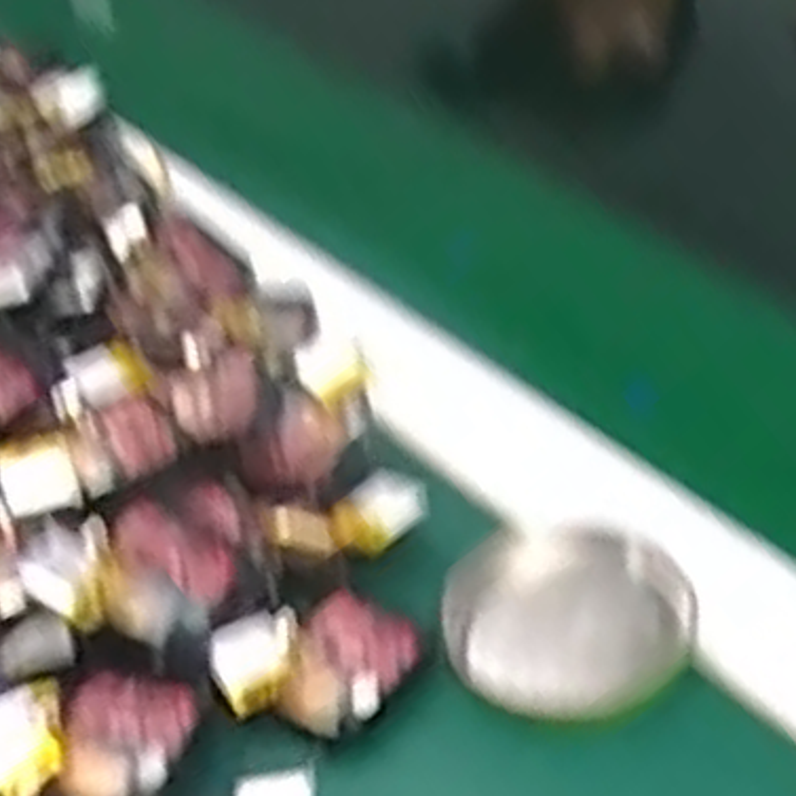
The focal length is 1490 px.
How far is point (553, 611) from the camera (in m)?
0.386
